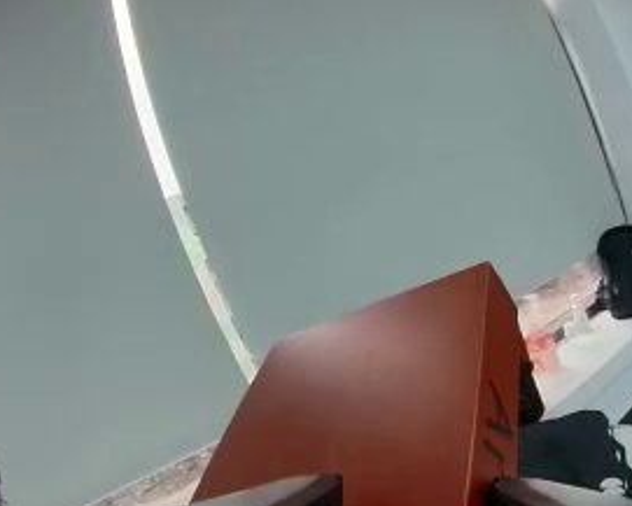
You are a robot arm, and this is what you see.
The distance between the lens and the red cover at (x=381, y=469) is 4 inches.
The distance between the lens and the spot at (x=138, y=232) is 36 inches.
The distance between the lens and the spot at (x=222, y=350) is 36 inches.
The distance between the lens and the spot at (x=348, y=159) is 41 inches.
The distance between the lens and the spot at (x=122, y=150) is 37 inches.
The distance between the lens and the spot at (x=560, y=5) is 50 inches.
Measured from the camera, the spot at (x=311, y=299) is 38 inches away.
